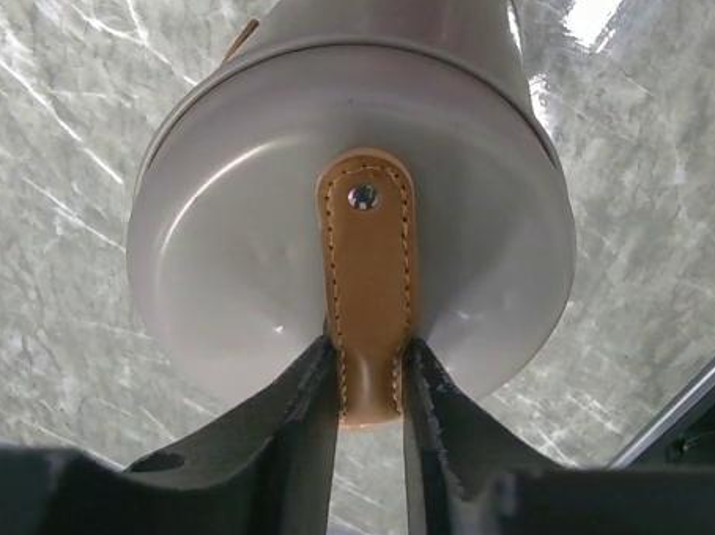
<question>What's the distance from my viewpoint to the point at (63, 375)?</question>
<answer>approx. 465 millimeters</answer>
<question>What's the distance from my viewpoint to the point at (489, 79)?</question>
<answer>approx. 132 millimeters</answer>
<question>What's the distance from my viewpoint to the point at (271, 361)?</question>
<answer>approx. 158 millimeters</answer>
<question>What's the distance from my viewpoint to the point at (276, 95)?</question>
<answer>approx. 125 millimeters</answer>
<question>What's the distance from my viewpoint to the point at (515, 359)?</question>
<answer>approx. 159 millimeters</answer>
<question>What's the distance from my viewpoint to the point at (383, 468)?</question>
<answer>approx. 486 millimeters</answer>
